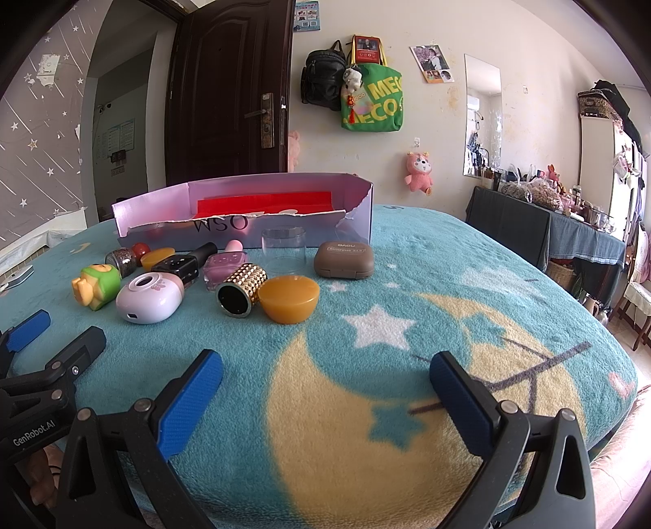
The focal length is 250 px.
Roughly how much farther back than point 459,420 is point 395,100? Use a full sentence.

The difference in camera distance, point 395,100 minus point 459,420, is 873 millimeters.

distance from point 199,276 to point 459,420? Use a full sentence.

The straight-line distance between point 199,276 and point 459,420 is 206 millimeters.

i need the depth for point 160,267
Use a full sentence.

Seen from the camera, point 160,267 lies at a depth of 166 millimeters.

